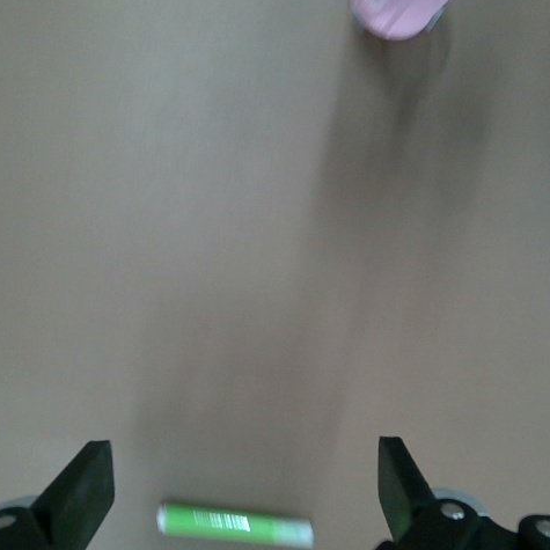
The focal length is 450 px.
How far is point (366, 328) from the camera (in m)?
0.400
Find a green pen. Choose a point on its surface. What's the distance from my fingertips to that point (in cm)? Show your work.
Where the fingertips would meet: at (247, 446), depth: about 16.4 cm
Green pen: at (177, 520), depth: about 36.7 cm
Forward = object depth - fingertip depth = 36.7 - 16.4 = 20.3 cm
Right of the fingertips: about -7.0 cm
Down from the fingertips: about 13.8 cm
Total distance = sqrt(forward^2 + right^2 + down^2) = sqrt(20.3^2 + (-7.0)^2 + 13.8^2) = 25.5 cm
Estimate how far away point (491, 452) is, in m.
0.427
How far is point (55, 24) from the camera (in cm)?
34.5
